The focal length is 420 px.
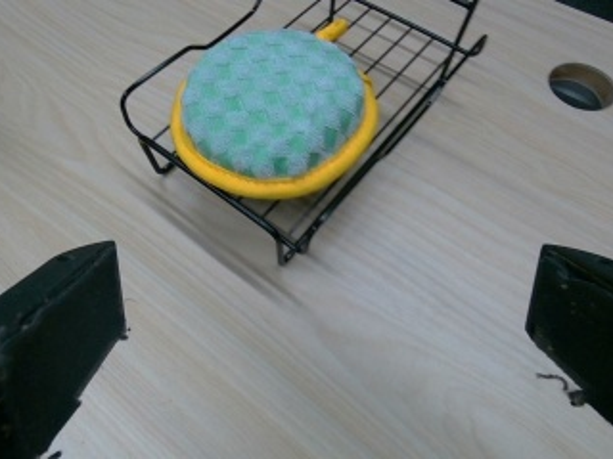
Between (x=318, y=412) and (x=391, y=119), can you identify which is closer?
(x=318, y=412)

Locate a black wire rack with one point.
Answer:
(294, 238)

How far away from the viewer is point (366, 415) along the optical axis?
0.717 ft

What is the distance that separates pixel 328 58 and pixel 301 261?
0.395 feet

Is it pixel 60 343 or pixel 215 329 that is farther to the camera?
pixel 215 329

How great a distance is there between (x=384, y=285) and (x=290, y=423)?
9.3 cm

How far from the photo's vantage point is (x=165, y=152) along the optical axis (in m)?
0.243

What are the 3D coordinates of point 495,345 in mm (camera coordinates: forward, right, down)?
(237, 105, 65)

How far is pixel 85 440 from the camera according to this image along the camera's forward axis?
0.209m

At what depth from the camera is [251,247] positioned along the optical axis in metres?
0.259

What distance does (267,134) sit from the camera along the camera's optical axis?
215 millimetres

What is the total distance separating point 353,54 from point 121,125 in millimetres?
188

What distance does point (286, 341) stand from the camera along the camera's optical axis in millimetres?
234

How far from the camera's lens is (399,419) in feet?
0.716

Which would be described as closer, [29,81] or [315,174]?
[315,174]

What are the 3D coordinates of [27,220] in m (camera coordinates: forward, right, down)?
(0.264, -0.184, -0.006)

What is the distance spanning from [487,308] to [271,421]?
138mm

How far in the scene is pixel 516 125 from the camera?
308 millimetres
